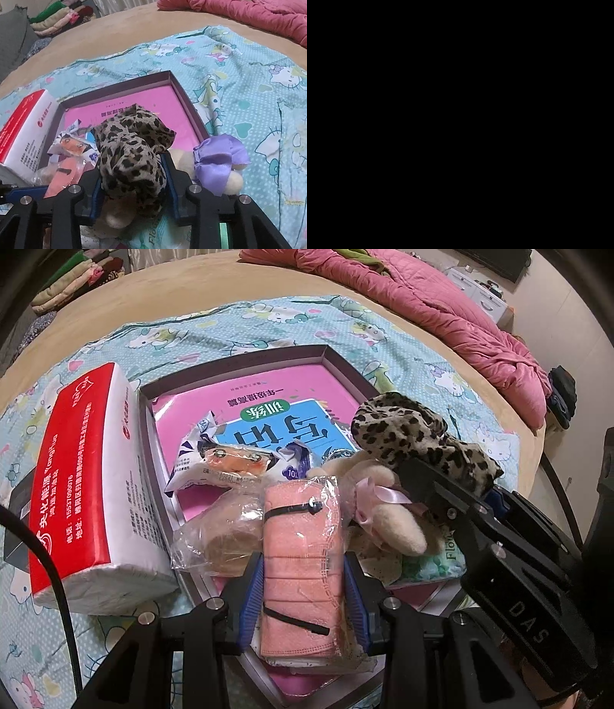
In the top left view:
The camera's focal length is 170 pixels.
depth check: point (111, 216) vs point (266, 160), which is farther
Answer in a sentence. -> Point (266, 160) is more distant.
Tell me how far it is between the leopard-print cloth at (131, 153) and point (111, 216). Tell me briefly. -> About 52 millimetres, straight-line.
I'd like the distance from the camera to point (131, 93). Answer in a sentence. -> I'd estimate 309 millimetres.
